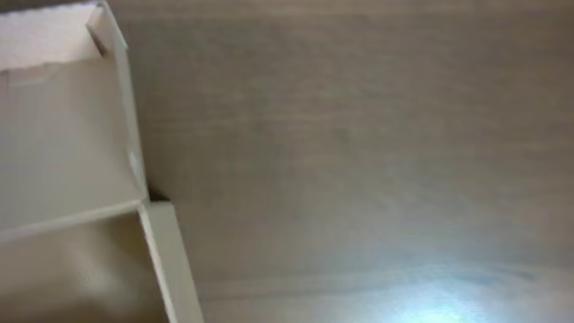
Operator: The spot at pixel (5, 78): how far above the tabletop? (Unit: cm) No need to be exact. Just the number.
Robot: 5
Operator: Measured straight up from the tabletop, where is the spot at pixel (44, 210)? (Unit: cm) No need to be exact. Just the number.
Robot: 9
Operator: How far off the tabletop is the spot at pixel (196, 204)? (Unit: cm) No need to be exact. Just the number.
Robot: 0
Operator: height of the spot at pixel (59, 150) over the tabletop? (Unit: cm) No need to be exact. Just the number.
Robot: 8
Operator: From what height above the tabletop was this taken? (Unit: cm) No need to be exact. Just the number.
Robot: 36
